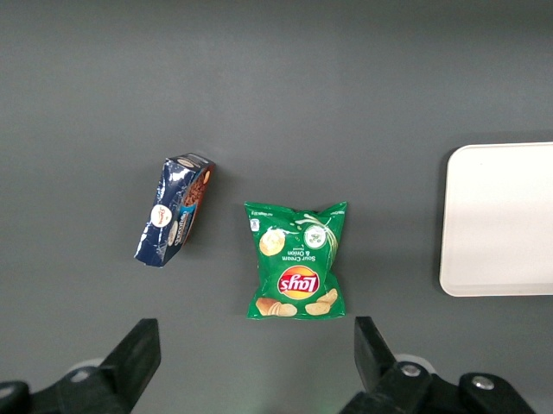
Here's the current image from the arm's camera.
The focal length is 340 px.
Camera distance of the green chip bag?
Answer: ~20.2 in
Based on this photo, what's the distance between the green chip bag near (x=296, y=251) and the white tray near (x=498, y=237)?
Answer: ~13.7 in
